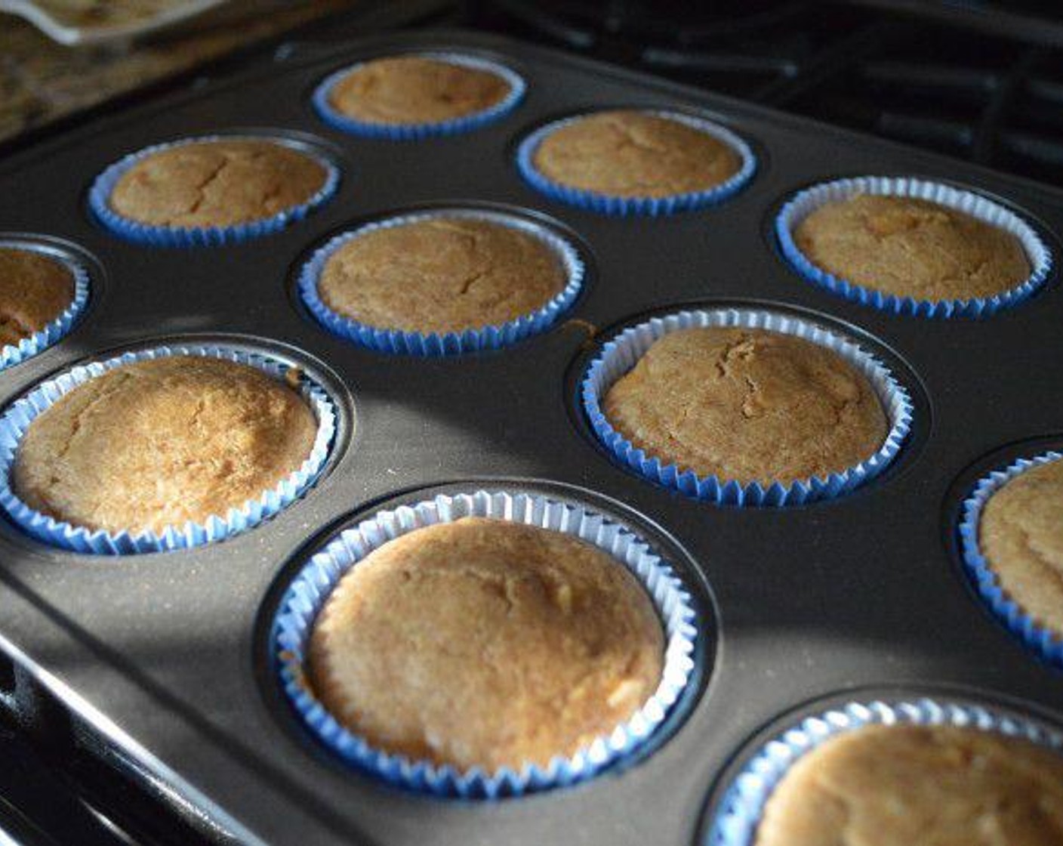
- Distance of the baked muffin at <487, 645> from the lens? No need to be exact. Spell it out.
- twenty-nine centimetres
- Say how far the blue paper cupcake liner at <507, 510> is from the baked muffin at <487, 645>. No need to be exact. Spell it out.
- four centimetres
- Report the depth value at the blue paper cupcake liner at <507, 510>. No need to be exact. Spell it out.
- thirty-two centimetres
